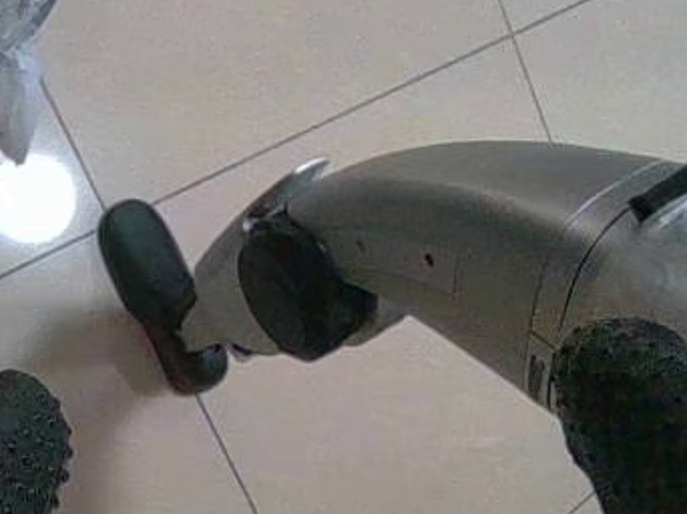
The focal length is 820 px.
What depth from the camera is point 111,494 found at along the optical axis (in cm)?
63.3

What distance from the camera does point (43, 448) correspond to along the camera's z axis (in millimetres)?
90

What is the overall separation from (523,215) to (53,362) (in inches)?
18.21

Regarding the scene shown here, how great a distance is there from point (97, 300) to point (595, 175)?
1.545 feet

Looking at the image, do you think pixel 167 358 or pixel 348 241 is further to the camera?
pixel 167 358

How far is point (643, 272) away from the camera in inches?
8.99

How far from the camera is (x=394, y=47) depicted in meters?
0.810

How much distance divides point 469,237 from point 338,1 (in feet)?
1.794

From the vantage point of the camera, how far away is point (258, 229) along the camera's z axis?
396 millimetres

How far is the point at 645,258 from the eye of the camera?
22.9cm

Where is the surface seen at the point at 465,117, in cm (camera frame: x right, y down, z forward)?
(11.9, -13.8, 85.6)

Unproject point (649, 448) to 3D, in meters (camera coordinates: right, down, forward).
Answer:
(0.031, 0.020, 0.084)

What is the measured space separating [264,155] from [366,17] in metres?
0.175

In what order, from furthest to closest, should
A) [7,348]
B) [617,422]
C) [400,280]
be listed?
[7,348] → [400,280] → [617,422]

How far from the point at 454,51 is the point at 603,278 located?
649 mm

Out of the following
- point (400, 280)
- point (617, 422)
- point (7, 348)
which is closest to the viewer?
point (617, 422)

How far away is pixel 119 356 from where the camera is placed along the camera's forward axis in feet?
2.114

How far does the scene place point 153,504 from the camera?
2.140 feet

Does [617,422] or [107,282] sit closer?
[617,422]

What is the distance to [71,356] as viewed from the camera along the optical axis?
62.2 centimetres

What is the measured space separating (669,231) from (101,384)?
507mm

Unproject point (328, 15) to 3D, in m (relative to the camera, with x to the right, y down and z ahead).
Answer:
(-0.017, -0.219, 0.769)

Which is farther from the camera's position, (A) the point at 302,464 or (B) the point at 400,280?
(A) the point at 302,464
